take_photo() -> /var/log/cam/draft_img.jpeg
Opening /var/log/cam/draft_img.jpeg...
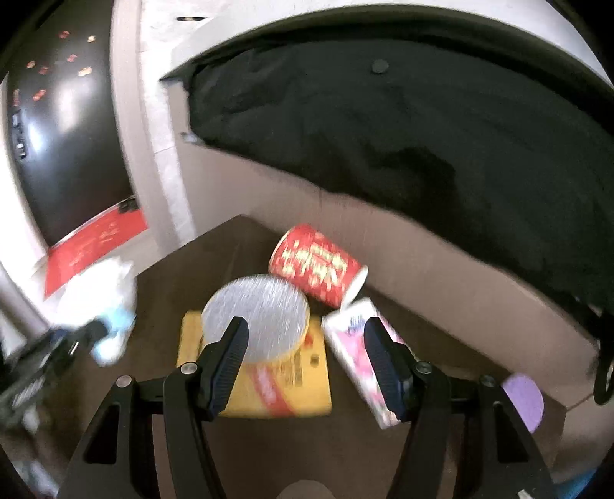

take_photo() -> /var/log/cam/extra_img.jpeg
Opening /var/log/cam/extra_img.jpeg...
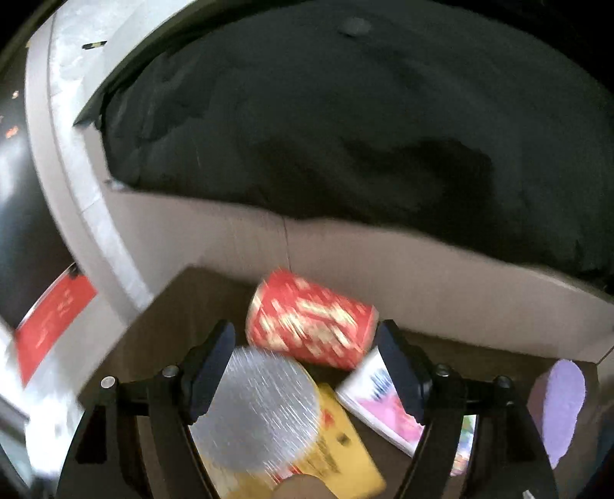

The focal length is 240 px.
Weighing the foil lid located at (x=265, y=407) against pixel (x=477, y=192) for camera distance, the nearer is pixel (x=477, y=192).
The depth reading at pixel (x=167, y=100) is sixteen centimetres.
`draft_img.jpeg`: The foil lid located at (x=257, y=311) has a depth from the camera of twenty-three centimetres.
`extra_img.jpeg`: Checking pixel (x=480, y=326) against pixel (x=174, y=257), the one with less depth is pixel (x=480, y=326).
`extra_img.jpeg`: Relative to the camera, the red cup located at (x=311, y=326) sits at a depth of seventeen centimetres.
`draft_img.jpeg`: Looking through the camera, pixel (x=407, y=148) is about fifteen centimetres away.
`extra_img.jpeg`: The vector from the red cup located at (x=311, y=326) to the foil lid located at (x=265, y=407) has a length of seven centimetres.
